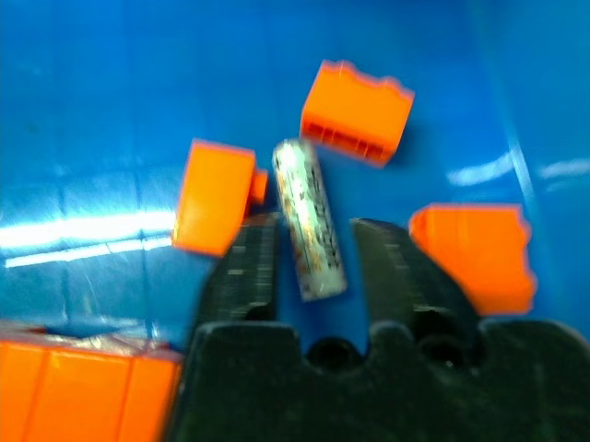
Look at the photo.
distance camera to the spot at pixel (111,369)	7.3 cm.
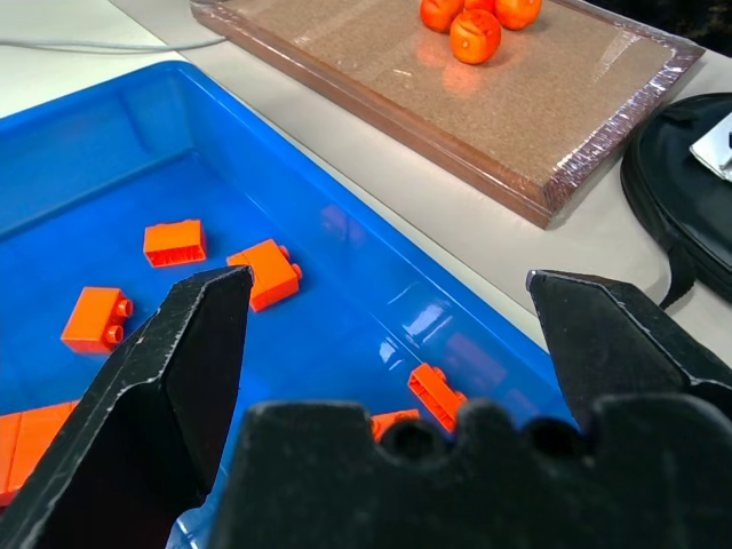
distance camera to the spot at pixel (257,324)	23.1 cm.
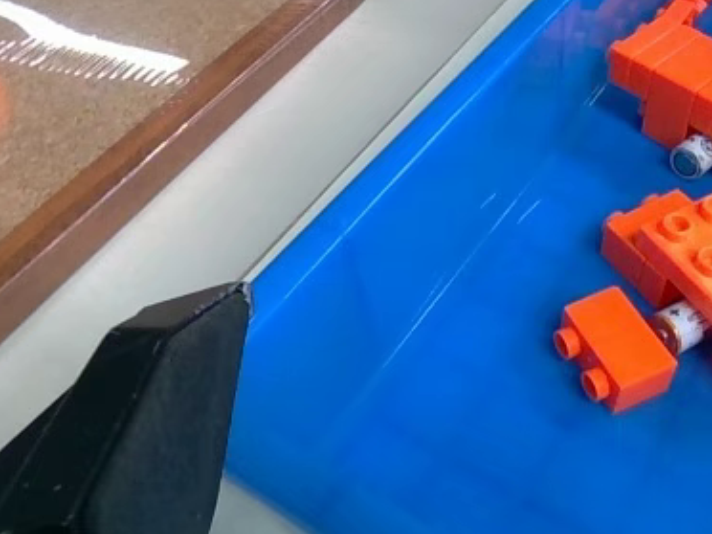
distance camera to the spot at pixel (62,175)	26.4 cm.
